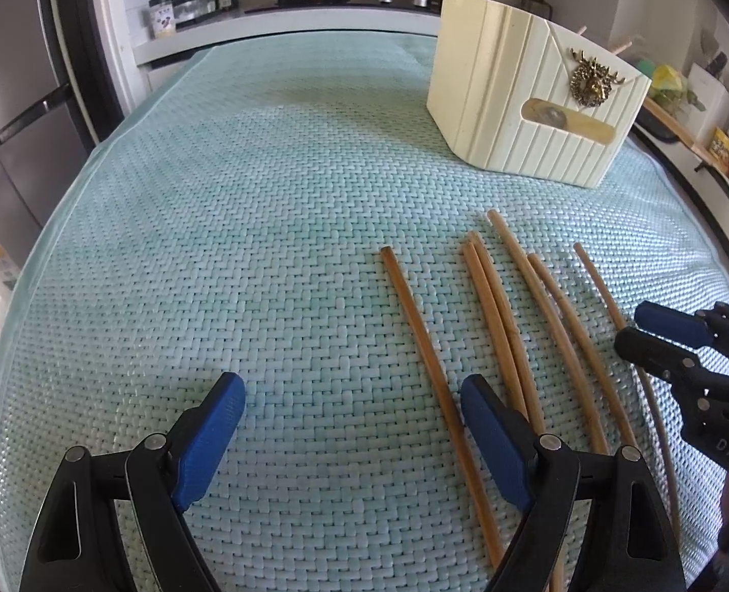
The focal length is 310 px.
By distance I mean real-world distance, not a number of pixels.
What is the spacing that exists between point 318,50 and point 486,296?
0.472 meters

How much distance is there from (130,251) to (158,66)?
2.149 feet

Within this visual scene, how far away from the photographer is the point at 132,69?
0.402 metres

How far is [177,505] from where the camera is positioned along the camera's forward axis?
0.051 m

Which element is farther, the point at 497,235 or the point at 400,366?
the point at 497,235

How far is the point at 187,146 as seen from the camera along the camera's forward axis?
21.1 cm

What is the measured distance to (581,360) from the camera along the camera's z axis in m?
0.128

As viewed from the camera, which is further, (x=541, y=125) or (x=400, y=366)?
(x=541, y=125)

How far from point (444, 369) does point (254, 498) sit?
3.61 inches

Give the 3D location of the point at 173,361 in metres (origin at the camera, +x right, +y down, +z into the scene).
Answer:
(-0.085, 0.030, 0.119)

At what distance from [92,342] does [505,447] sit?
188 mm

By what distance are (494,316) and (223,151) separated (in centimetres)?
22.0

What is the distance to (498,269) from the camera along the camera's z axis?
158 millimetres

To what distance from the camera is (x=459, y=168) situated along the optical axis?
0.208 metres

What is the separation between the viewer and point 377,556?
8.4 cm

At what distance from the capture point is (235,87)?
0.938ft

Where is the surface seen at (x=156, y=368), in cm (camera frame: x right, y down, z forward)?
(-9.3, 3.3, 11.5)

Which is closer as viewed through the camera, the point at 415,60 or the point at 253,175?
the point at 253,175

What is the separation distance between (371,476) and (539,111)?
0.231m

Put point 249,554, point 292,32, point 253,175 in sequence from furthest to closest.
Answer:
point 292,32
point 253,175
point 249,554

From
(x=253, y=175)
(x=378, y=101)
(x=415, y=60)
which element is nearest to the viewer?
(x=253, y=175)

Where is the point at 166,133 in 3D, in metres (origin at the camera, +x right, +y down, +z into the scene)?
(-0.187, -0.155, 0.226)

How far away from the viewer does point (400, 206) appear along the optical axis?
17.9 cm
